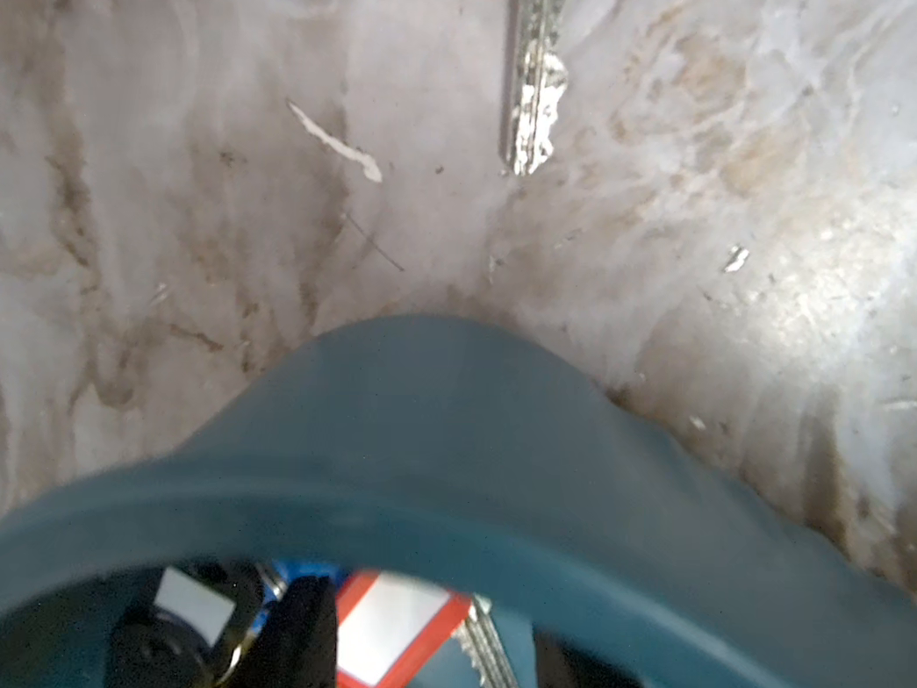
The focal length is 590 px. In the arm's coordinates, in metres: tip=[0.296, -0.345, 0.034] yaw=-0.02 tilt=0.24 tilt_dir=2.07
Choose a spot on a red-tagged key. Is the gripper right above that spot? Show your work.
Red-tagged key: pixel (392, 631)
Spot straight below the gripper: (452, 512)
Error right in the picture ≈ -0.011 m
Error up in the picture ≈ -0.019 m
Picture right, in the arm's axes = (cos(yaw), sin(yaw)) = (cos(-0.02), sin(-0.02)) = (1.000, -0.020)
Picture up, in the arm's axes = (-sin(yaw), cos(yaw)) = (0.020, 1.000)
Move = error right * picture right + error up * picture up = -0.011 * (1.000, -0.020) + (-0.019) * (0.020, 1.000) = (-0.011, -0.019) m
New position = tip + move = (0.296, -0.345) + (-0.011, -0.019) = (0.285, -0.364) m
Distance to move = sqrt((-0.011)^2 + (-0.019)^2) = 0.022 m
Lined up (within 0.02 m)? 0.022 >= 0.02, so no
